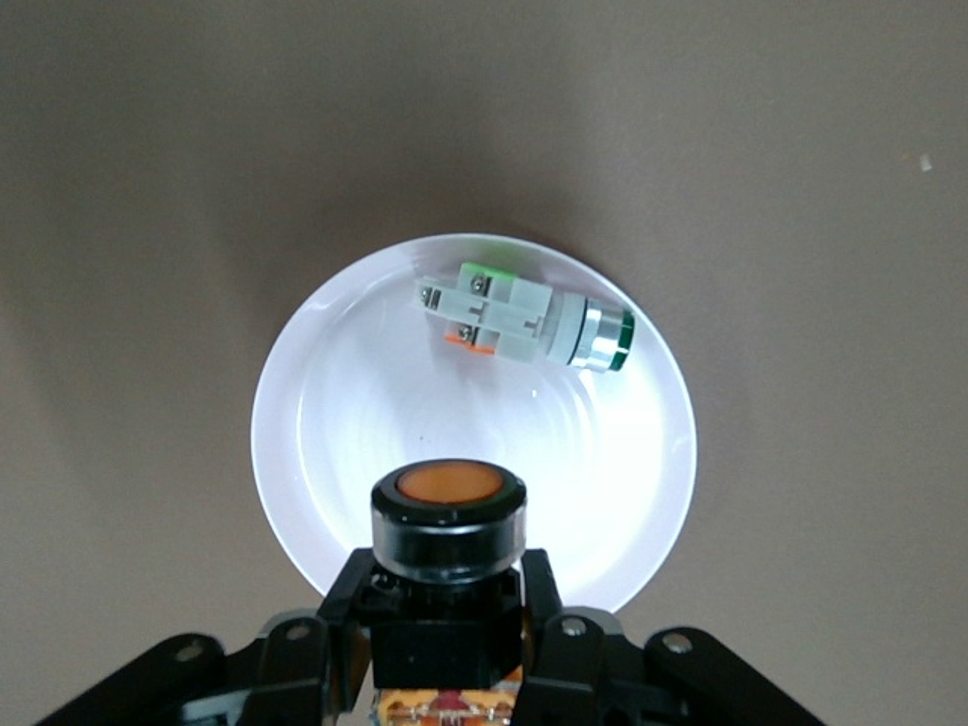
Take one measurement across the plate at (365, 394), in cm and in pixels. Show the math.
Physical size ≈ 18.1 cm
Opposite edges: (254, 405), (695, 431)
Size in pixels = √((695 - 254)² + (431 - 405)²) = 442 px
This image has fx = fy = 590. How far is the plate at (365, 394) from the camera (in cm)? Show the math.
Distance = focal length × physical size / size in pixels = 590 × 18.1 / 442 = 24.2 cm
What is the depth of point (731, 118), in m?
0.22
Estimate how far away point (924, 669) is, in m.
0.27
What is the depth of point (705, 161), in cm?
22.8
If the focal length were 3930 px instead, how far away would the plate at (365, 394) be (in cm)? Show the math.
Distance = focal length × physical size / size in pixels = 3930 × 18.1 / 442 = 160.9 cm
